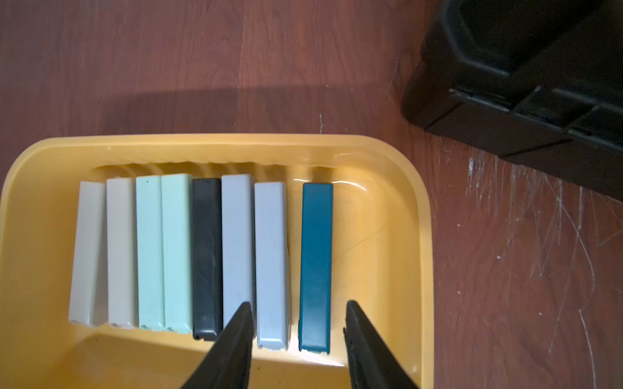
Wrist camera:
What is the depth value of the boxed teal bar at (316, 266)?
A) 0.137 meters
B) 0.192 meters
B
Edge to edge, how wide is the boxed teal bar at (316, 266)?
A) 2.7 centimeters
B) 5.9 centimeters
A
